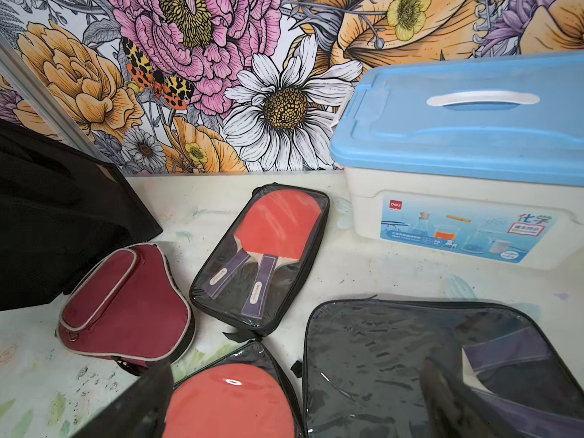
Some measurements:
Question: Tell me the gap between the fingertips and the pouch at <385, 359>.
1. 9.6 inches
2. 6.4 inches
Answer: 1

